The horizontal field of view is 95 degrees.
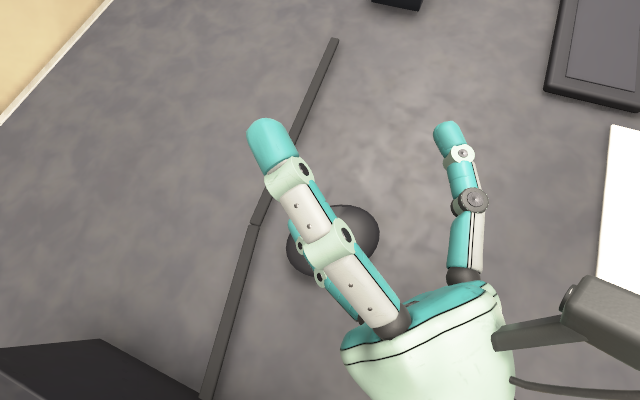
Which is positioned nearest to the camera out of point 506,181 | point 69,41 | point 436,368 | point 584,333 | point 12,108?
point 584,333

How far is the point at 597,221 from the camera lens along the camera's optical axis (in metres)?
0.38

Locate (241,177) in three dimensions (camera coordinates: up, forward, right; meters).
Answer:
(0.033, 0.436, -0.116)

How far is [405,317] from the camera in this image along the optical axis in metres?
0.14

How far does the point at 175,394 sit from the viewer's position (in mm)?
312

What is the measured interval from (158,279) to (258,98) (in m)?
0.31

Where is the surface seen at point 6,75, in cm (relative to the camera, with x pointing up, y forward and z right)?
(58.4, 138.9, -147.2)

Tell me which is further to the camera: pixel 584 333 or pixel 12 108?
pixel 12 108

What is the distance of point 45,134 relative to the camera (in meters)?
0.49

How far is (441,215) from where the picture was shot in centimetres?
39.3

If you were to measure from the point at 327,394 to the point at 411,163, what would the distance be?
1.019 feet

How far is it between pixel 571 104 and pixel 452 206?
1.305ft

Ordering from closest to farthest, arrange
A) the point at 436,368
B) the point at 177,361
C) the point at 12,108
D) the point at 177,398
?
the point at 436,368 → the point at 177,398 → the point at 177,361 → the point at 12,108

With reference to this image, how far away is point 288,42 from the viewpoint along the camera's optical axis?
0.53 metres

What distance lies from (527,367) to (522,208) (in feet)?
0.62

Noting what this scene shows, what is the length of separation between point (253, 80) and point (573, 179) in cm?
49.7

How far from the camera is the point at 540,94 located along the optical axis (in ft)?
1.48

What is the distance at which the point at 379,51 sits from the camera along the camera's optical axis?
504 mm

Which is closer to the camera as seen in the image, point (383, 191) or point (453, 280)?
point (453, 280)

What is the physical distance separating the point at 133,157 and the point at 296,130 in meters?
0.26

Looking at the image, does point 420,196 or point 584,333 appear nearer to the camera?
point 584,333

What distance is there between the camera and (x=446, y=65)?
483mm

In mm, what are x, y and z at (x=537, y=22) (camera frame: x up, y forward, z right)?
(301, 502, 369)
